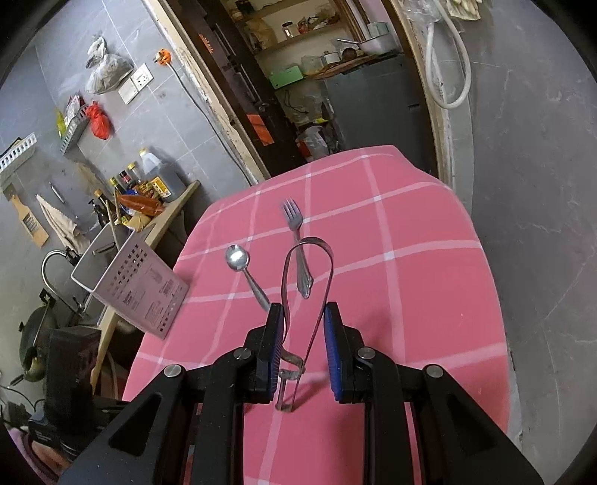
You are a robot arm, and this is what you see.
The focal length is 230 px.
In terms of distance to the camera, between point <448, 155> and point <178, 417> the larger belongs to point <448, 155>.
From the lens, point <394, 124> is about 94 centimeters away.
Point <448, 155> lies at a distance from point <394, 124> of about 40 centimeters.
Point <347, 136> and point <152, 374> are 119 centimeters apart.
